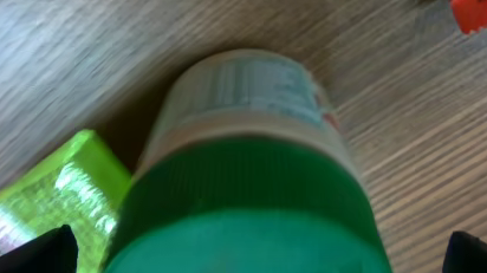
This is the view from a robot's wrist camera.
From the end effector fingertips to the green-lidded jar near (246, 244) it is 26mm.
